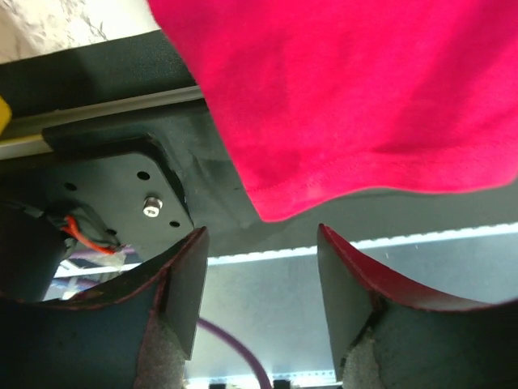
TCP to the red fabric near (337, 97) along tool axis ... 4 cm
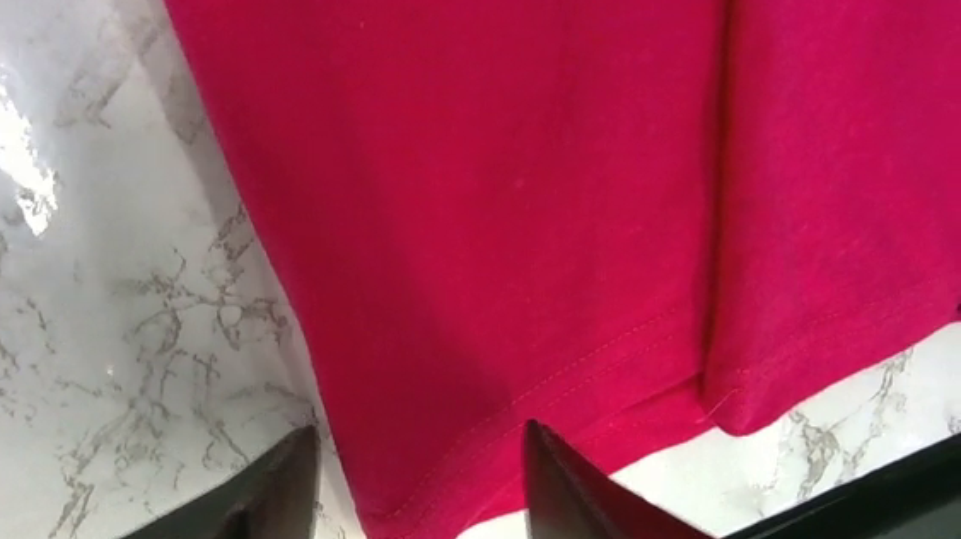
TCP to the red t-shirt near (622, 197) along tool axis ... 4 cm
